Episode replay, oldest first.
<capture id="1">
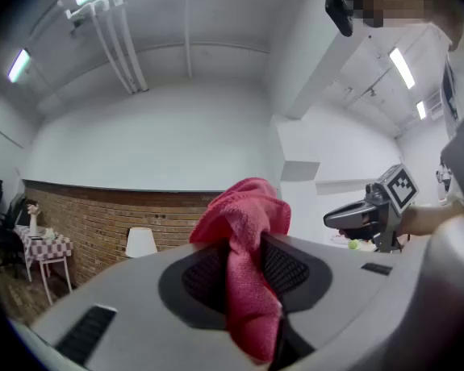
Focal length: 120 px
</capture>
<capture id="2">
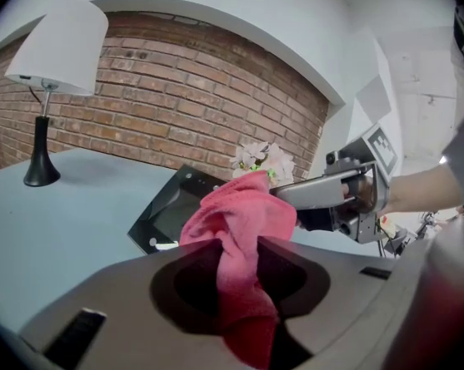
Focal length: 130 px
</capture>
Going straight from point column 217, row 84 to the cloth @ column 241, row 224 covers 56 centimeters.
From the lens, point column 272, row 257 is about 8 centimeters away.
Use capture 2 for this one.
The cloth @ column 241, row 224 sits 10 centimeters from the camera.
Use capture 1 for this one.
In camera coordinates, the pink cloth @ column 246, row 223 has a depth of 10 centimeters.
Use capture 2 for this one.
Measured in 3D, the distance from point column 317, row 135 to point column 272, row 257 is 87 centimeters.
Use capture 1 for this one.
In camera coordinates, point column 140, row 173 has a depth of 95 centimeters.
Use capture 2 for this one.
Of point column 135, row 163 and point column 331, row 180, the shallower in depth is point column 331, row 180.
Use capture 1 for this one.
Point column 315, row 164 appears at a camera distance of 98 centimeters.
